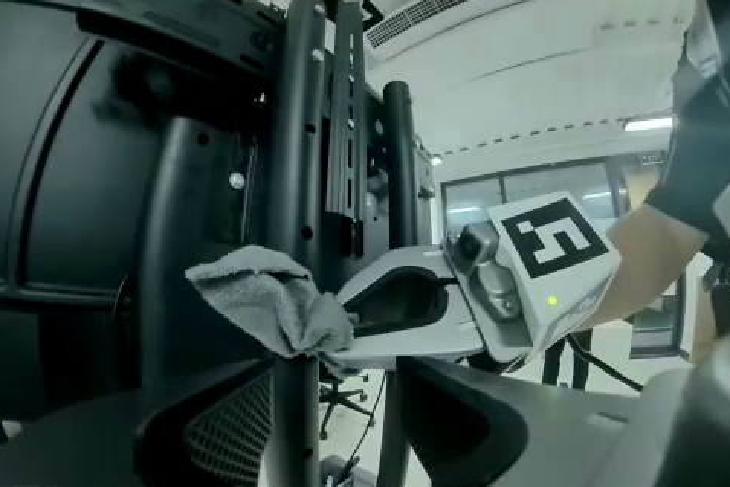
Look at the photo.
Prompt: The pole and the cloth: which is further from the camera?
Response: pole

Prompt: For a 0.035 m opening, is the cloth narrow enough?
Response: No

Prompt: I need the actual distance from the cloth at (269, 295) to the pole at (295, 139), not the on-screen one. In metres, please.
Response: 0.129

